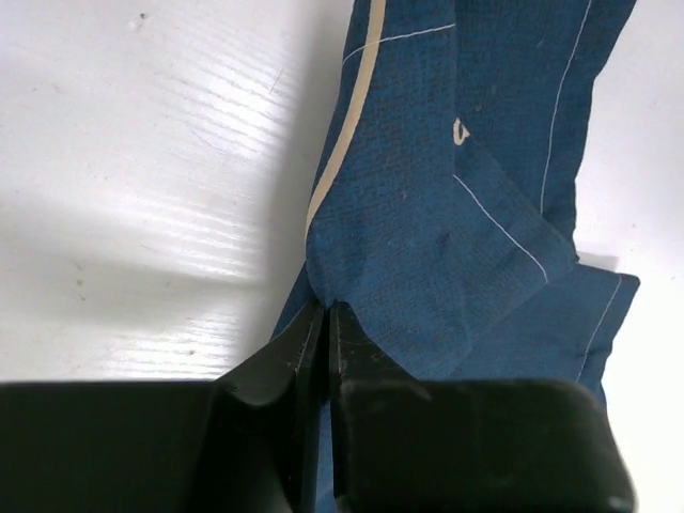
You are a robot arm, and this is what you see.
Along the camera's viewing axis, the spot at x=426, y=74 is 14.6 centimetres out.
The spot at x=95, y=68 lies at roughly 11.6 centimetres from the camera.
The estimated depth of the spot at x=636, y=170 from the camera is 23.6 centimetres.
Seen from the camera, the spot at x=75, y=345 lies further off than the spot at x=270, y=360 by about 4.3 centimetres.
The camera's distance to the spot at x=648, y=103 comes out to 22.5 centimetres.
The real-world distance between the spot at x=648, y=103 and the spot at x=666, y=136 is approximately 3.0 centimetres.
